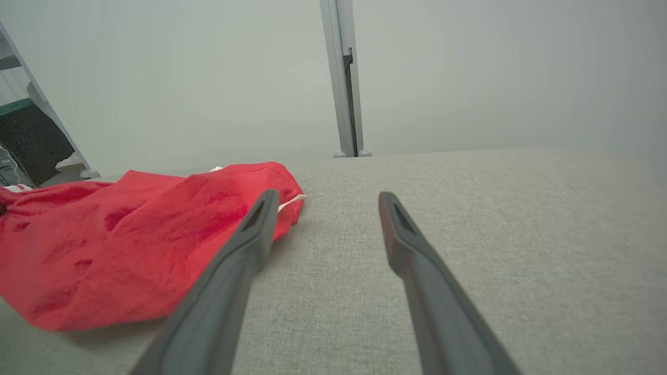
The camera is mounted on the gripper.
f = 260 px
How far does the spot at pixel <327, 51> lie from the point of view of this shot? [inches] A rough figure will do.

About 23 in from the camera.

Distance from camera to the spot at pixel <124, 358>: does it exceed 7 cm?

Yes.

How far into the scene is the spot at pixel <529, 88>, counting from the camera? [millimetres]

It's 549 mm away.

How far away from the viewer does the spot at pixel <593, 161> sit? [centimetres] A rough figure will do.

31 cm or so.

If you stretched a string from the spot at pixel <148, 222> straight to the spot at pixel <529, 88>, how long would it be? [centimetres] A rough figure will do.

The distance is about 73 cm.

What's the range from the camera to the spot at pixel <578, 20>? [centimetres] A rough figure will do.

Roughly 47 cm.

